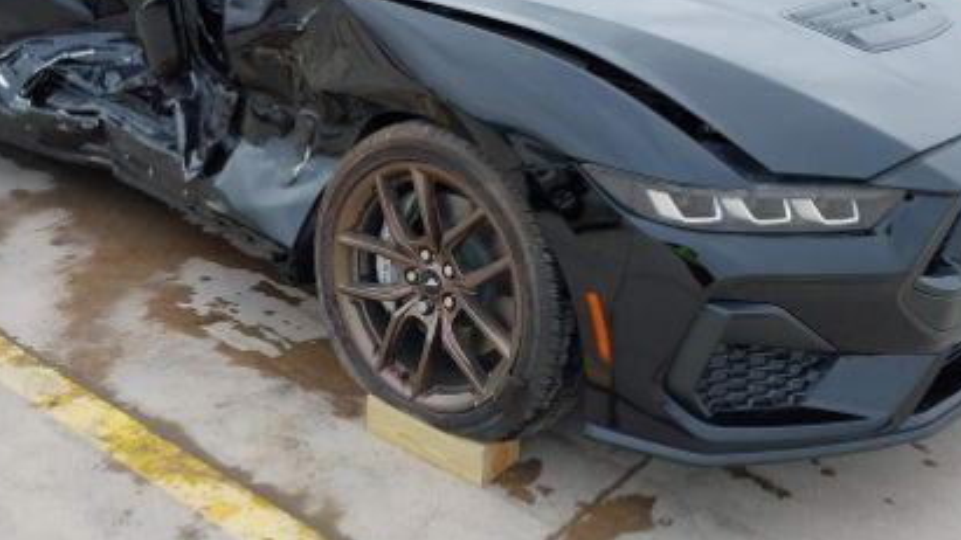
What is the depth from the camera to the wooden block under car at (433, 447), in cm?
255.5
